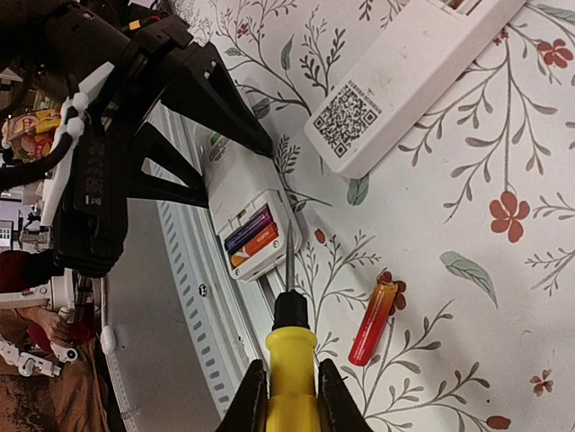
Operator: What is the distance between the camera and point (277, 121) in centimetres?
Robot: 19.3 centimeters
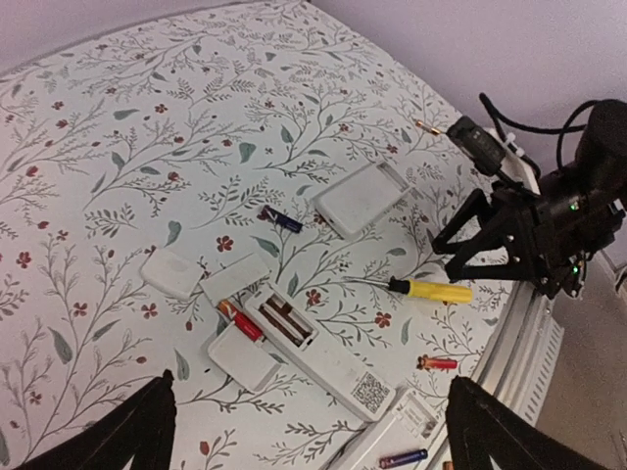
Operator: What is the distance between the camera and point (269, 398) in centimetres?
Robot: 24.8 centimeters
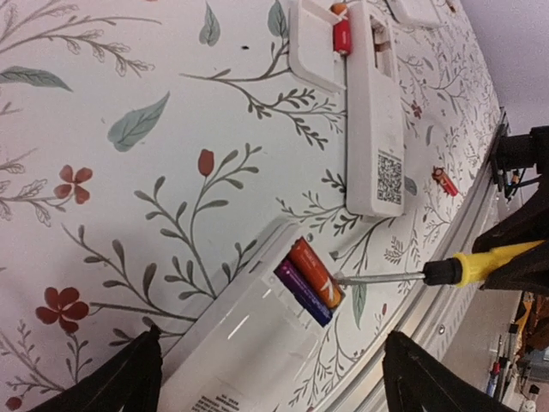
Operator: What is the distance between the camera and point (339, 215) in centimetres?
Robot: 16.2 centimeters
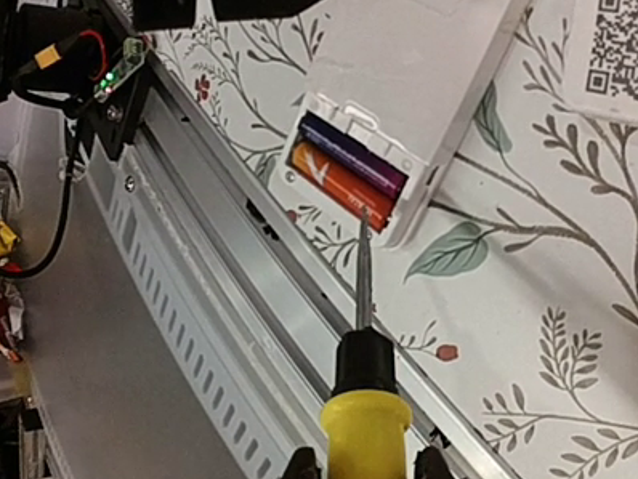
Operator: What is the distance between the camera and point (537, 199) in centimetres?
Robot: 14.5 centimeters
